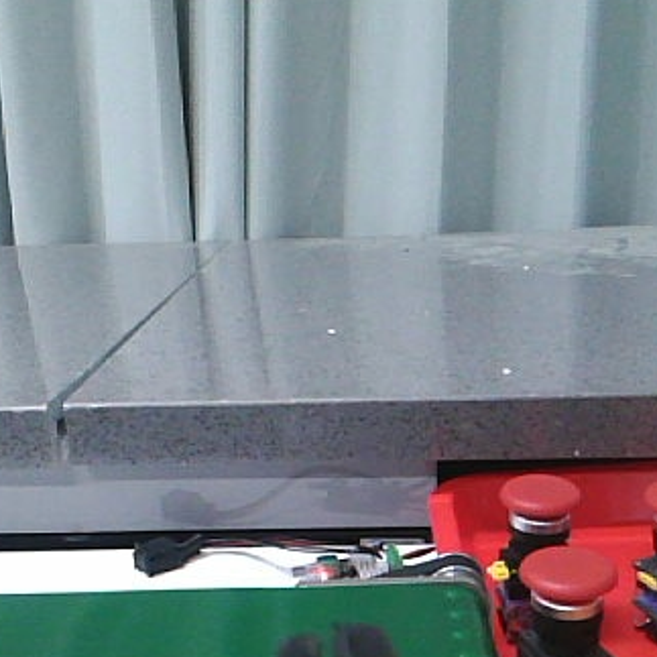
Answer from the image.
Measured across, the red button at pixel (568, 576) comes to 1.5 in.
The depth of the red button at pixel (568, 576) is 15.7 in.
